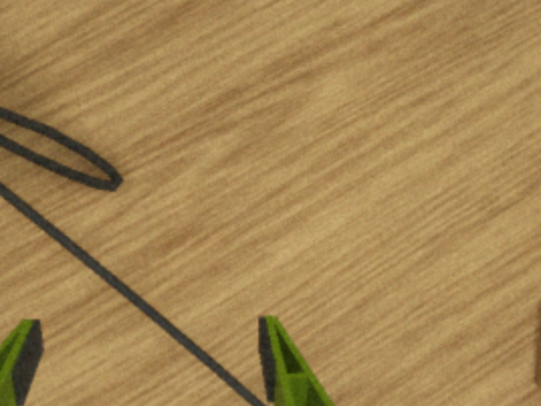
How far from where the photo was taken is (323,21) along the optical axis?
0.760ft

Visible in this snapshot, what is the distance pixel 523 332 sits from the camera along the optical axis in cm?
26.6

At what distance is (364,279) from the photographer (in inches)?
9.62

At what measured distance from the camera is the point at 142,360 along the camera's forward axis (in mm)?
222

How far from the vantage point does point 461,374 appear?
260 mm

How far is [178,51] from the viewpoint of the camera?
0.218 metres
